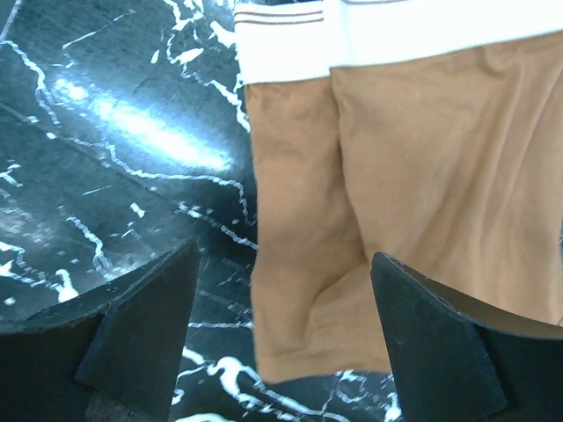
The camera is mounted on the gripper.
The lateral move that lines the hand up with the brown fabric at column 452, row 136 is 8.6 cm to the right.
The brown fabric at column 452, row 136 sits 17.2 cm from the camera.
